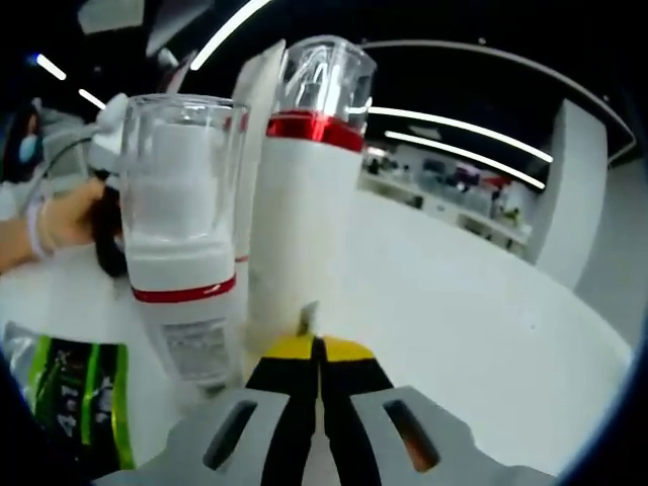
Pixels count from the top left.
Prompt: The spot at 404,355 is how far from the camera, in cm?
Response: Looks like 13.4 cm.

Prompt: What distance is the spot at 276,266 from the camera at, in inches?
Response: It's roughly 3.6 in from the lens.

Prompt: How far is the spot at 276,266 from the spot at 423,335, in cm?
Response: ~14.2 cm

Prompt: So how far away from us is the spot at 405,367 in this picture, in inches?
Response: 4.9 in.

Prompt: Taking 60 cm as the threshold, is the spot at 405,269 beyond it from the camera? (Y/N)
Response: N

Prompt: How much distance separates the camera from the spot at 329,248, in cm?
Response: 9.6 cm, roughly.

